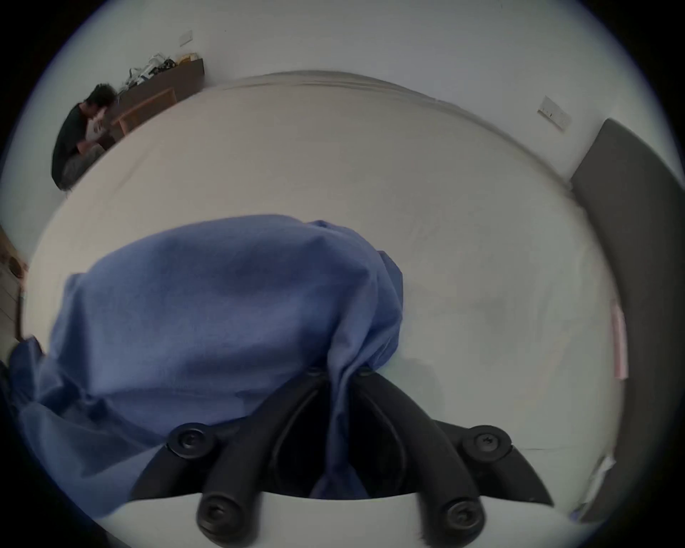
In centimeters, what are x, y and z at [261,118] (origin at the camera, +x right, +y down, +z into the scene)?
(-16.6, -31.7, 31.1)

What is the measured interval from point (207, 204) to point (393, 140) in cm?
28.7

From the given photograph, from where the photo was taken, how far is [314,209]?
18.2cm

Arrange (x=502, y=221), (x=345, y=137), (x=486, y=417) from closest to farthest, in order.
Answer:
(x=486, y=417)
(x=502, y=221)
(x=345, y=137)

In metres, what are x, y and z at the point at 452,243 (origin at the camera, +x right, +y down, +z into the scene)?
(0.106, -0.030, 0.176)

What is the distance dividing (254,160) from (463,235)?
0.268 m

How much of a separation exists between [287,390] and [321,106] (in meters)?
0.518

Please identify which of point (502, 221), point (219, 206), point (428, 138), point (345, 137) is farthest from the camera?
point (428, 138)

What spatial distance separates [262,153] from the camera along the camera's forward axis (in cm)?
23.2

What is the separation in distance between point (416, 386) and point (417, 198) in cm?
18.3

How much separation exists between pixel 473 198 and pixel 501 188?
0.108m

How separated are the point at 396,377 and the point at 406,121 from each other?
18.59 inches

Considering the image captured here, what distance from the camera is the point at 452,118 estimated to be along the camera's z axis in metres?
0.441

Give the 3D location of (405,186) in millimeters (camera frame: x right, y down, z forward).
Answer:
(73, -102, 213)

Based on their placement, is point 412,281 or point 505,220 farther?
point 505,220

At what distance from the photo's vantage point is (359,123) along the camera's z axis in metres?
0.306

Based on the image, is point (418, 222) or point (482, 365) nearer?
point (482, 365)

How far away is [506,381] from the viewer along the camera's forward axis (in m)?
0.115

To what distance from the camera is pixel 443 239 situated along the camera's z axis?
17.7 cm

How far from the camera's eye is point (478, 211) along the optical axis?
0.685ft

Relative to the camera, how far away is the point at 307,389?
76mm

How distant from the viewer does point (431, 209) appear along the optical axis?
0.197 metres

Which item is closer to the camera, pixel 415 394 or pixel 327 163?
pixel 415 394
